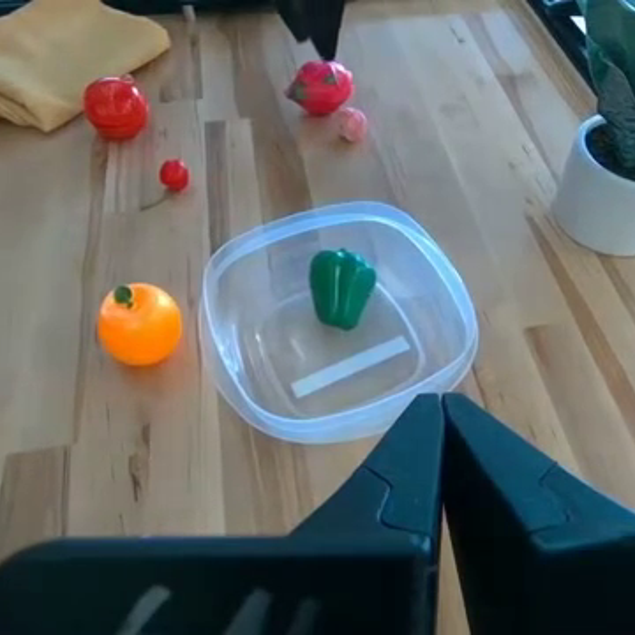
The green pepper at (343, 276) is how far from the tomato at (320, 89) in centimetres?
23.9 centimetres
check: width of the green pepper at (343, 276) < 1.8 centimetres? Answer yes or no.
No
Is the tomato at (320, 89)'s width under 10 centimetres? Answer yes or no.
Yes
what depth is the tomato at (320, 89) at
(Unit: centimetres)
54.0 centimetres
